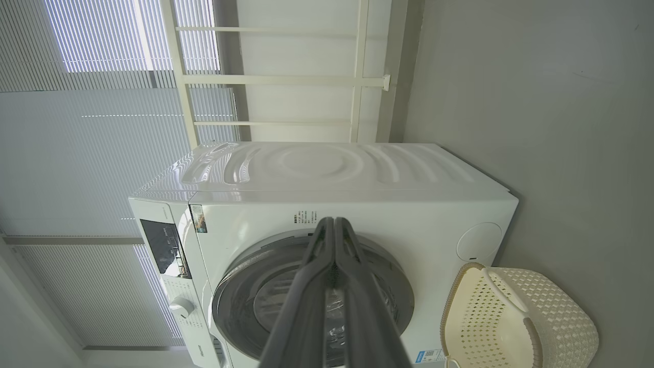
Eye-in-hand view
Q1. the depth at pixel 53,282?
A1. 171.5cm

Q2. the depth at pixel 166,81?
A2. 124.5cm

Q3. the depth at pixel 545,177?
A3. 47.8cm

